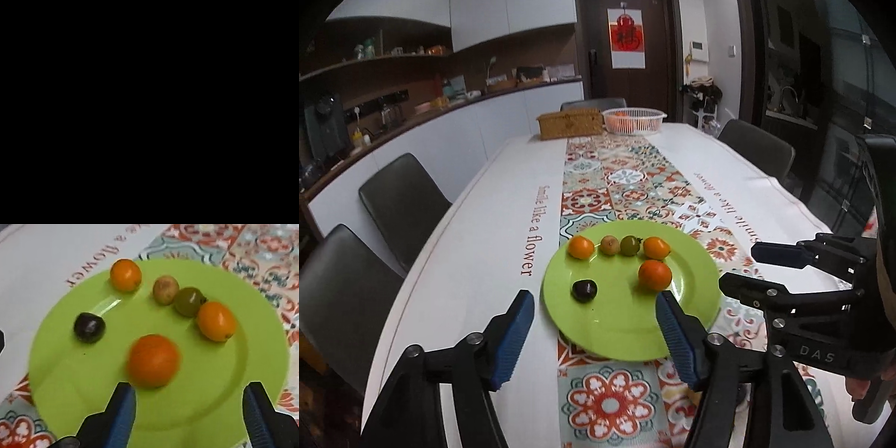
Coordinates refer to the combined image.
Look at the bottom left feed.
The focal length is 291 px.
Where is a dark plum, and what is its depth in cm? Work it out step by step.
Position in the image: (90, 327)
Edge pixels: (83, 343), (93, 314)
Size in pixels = sqrt((93 - 83)^2 + (343 - 314)^2) = 31 px
Physical size: about 2.7 cm
Distance from the camera = focal length * physical size / size in pixels = 291 * 2.7 / 31 = 25.3 cm
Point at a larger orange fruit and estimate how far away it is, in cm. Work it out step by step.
Position in the image: (153, 361)
Edge pixels: (146, 388), (161, 335)
Size in pixels = sqrt((161 - 146)^2 + (388 - 335)^2) = 55 px
Physical size: about 4.1 cm
Distance from the camera = focal length * physical size / size in pixels = 291 * 4.1 / 55 = 21.7 cm
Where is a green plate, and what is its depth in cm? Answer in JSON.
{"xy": [185, 425], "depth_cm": 19.4}
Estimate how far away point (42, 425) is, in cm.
20.0
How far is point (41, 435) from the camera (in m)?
0.193
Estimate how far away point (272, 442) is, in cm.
8.1
